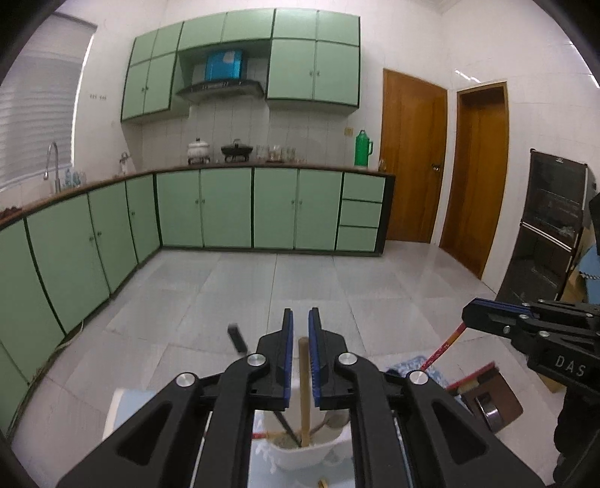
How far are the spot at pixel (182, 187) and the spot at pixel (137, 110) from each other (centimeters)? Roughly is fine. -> 103 cm
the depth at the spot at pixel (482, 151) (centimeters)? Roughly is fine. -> 171 cm
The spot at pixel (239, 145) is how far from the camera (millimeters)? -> 1830 mm
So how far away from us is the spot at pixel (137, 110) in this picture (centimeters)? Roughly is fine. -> 147 cm
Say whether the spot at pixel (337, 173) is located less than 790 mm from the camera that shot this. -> No
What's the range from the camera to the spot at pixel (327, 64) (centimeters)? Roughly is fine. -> 144 cm
